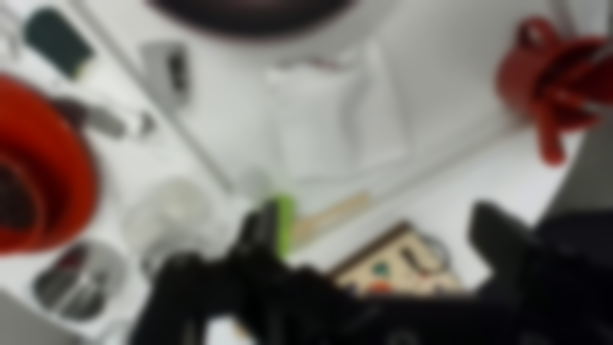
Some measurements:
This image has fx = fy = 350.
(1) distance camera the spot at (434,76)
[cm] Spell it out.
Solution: forty-one centimetres
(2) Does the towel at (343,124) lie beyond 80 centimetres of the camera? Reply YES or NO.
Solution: NO
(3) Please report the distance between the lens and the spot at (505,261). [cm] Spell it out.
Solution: thirteen centimetres
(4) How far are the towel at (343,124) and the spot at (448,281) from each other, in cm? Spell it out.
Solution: twenty-nine centimetres
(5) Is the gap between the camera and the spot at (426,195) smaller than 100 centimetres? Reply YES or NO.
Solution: YES
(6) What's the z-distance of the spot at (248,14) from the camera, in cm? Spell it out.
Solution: thirty-seven centimetres
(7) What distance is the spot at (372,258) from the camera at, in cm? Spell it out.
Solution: forty-nine centimetres
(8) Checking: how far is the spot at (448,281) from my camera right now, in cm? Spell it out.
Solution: fifty-one centimetres
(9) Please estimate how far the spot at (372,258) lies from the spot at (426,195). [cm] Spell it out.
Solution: eleven centimetres
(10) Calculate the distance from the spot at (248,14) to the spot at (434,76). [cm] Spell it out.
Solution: twenty-two centimetres
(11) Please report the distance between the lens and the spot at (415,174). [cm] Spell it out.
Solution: forty-six centimetres
